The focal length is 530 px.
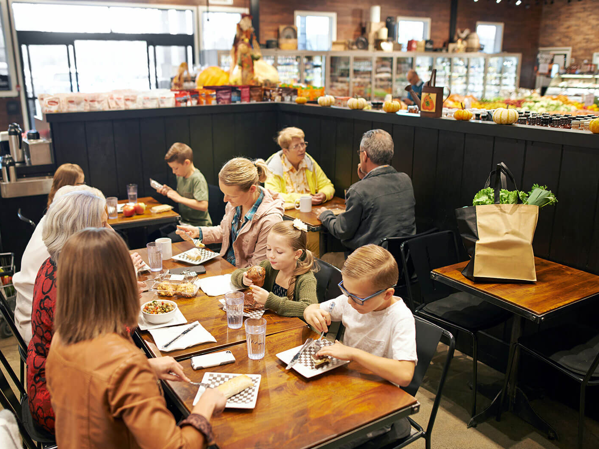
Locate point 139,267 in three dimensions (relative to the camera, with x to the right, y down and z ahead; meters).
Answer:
(-0.87, 0.23, 2.85)

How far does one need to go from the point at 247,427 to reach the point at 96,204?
1.23 meters

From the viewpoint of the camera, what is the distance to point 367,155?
3.67 m

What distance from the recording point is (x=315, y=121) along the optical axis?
5284mm

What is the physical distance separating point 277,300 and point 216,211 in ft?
8.12

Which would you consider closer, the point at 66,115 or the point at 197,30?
the point at 66,115

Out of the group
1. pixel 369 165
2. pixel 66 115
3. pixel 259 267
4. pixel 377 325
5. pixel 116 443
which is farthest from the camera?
pixel 66 115

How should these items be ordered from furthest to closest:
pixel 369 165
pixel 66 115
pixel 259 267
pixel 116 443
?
pixel 66 115 → pixel 369 165 → pixel 259 267 → pixel 116 443

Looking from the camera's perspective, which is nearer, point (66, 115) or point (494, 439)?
point (494, 439)

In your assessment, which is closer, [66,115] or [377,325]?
[377,325]

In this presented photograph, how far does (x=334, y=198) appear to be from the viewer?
4.91 meters

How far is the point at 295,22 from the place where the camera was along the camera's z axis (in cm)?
1228

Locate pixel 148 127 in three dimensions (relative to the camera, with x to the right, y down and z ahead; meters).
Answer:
(-1.50, -0.96, 5.21)

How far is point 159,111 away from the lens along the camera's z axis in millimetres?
5224

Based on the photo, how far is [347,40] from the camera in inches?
482

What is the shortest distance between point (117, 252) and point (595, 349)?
2507 mm

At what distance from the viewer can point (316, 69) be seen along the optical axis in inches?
451

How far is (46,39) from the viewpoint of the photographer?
32.2 ft

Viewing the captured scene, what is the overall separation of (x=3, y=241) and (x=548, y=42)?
1565 cm

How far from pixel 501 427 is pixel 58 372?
2485 millimetres

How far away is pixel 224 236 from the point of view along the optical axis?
335 centimetres

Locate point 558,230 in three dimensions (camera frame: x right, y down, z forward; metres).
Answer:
(1.57, 0.04, 3.24)

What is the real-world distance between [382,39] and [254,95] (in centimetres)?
690
